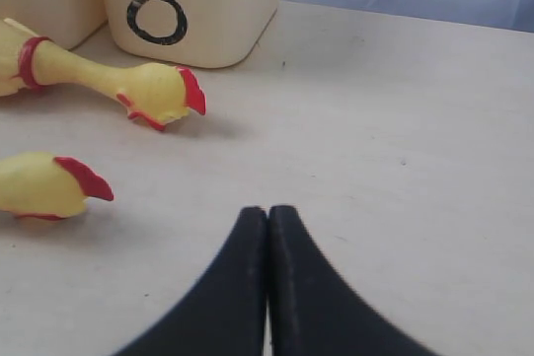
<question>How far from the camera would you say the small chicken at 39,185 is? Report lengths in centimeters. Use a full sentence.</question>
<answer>The small chicken at 39,185 is at a depth of 29.9 cm.</answer>
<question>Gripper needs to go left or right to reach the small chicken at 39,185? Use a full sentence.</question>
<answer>The small chicken at 39,185 is positioned to the gripper's left.</answer>
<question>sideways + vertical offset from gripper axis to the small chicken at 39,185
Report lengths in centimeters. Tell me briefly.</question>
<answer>It's 13.7 cm to the left and 7.5 cm down.</answer>
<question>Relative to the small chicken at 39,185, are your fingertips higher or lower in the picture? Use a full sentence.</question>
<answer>The fingertips are lower in the picture.</answer>
